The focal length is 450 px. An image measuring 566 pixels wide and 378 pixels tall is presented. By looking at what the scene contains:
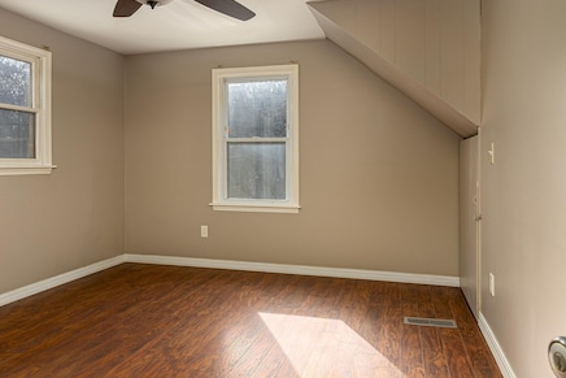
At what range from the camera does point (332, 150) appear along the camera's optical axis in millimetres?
4580

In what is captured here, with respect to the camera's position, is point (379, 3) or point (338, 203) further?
point (338, 203)

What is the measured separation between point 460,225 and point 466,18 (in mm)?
1803

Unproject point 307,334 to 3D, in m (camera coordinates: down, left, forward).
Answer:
(0.96, -0.15, 3.02)

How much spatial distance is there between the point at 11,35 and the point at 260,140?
8.20 feet

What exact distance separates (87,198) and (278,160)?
2.03 m

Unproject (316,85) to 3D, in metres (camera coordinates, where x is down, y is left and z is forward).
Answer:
(-1.04, -0.32, 4.58)

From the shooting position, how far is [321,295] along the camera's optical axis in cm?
394

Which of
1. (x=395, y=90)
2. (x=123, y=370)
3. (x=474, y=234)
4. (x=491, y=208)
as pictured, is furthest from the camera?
(x=395, y=90)

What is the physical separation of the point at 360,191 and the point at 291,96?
3.90ft

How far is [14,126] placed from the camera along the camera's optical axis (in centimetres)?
364

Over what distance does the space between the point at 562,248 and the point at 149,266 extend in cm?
415

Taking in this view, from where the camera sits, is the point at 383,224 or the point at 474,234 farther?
the point at 383,224

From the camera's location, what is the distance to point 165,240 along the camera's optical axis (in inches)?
199

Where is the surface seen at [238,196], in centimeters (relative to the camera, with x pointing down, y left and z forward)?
(9, 50, 496)

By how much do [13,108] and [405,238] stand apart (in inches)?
145

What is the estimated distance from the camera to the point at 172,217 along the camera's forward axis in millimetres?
5026

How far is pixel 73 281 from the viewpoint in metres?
4.25

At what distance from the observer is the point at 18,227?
3636mm

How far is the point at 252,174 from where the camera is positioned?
4.91 meters

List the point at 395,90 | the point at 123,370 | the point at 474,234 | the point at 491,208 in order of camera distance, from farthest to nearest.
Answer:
the point at 395,90 > the point at 474,234 > the point at 491,208 > the point at 123,370

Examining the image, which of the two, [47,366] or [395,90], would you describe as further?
[395,90]

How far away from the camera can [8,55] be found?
3.52 m
